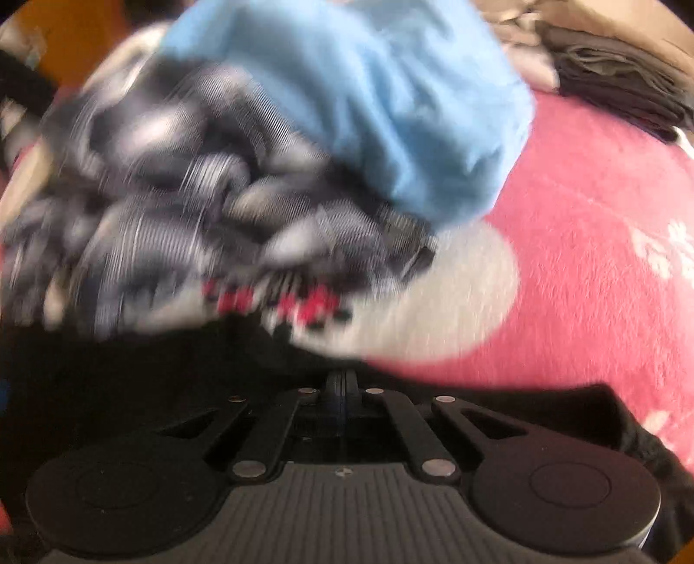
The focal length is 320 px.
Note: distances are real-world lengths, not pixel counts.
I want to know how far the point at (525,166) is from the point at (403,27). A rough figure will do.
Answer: As the crow flies, the point at (525,166) to the point at (403,27) is 14 centimeters.
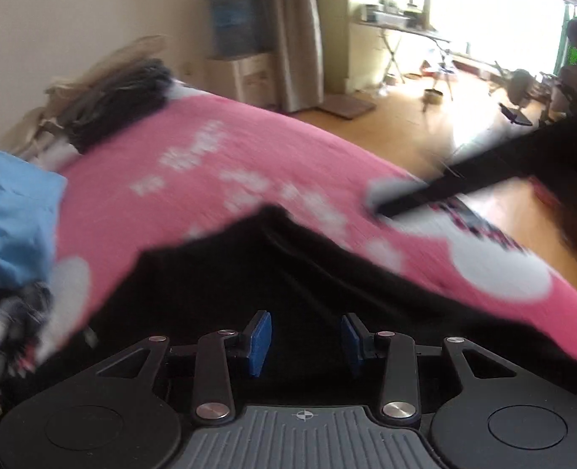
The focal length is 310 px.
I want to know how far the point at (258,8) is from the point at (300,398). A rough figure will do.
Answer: As the crow flies, the point at (258,8) to the point at (300,398) is 159 centimeters.
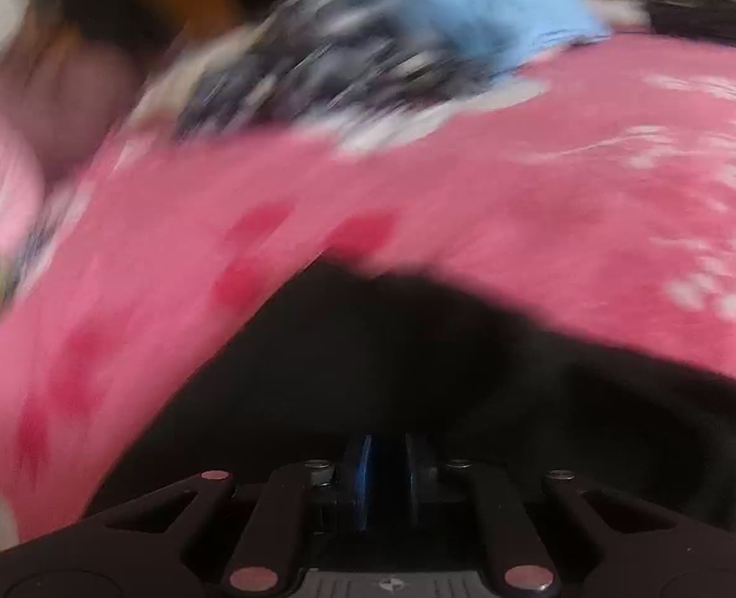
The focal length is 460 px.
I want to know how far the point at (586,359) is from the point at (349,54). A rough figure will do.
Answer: As the crow flies, the point at (586,359) to the point at (349,54) is 35 centimeters.
